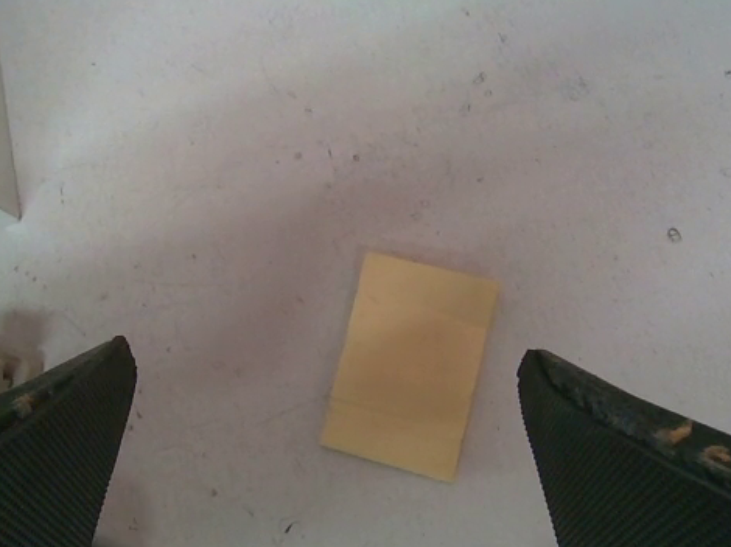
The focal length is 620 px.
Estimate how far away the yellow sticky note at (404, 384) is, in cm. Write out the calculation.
Actual size ≈ 7.5 cm
Edge pixels: (385, 464), (433, 266)
Size in pixels = √((433 - 385)² + (464 - 266)²) = 204 px
Depth = focal length · actual size / size in pixels = 620 · 7.5 / 204 = 22.8 cm
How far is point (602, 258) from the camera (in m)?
0.233
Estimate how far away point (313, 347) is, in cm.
24.5
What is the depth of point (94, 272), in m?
0.272
